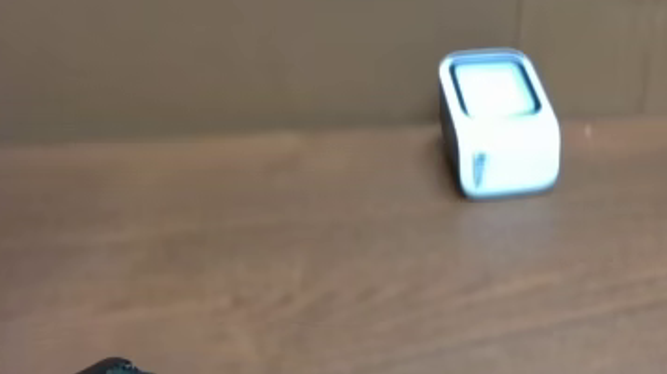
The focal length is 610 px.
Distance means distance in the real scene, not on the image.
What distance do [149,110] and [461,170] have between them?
0.356 metres

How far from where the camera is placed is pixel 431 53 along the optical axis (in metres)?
0.619

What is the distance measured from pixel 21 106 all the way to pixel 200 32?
0.214 m

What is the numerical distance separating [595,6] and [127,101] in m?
0.496

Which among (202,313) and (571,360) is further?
(202,313)

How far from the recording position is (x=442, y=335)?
0.388 metres

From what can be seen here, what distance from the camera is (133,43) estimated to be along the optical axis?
64.5 centimetres

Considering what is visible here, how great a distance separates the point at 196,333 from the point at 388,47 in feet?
1.134

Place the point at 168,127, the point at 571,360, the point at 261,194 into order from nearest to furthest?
the point at 571,360 → the point at 261,194 → the point at 168,127

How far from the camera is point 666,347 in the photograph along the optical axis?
13.97 inches

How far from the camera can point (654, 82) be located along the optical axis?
0.611 m

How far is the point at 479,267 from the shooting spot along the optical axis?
0.441 meters

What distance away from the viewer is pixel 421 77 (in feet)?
2.080

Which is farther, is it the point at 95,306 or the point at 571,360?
the point at 95,306

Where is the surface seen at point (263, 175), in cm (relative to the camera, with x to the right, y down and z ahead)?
(-6.2, -1.0, 58.6)

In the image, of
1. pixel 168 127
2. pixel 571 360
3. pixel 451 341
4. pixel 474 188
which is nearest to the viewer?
pixel 571 360

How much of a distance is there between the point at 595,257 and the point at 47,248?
16.91 inches

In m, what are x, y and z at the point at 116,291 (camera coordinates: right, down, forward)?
(-0.153, 0.075, 0.466)

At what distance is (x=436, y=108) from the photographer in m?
0.652

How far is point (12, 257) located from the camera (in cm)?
51.4

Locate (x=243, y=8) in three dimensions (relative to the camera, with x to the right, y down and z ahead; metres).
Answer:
(-0.086, -0.175, 0.614)

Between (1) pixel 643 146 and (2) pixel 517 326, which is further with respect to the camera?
(1) pixel 643 146

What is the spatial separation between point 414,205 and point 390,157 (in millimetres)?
89
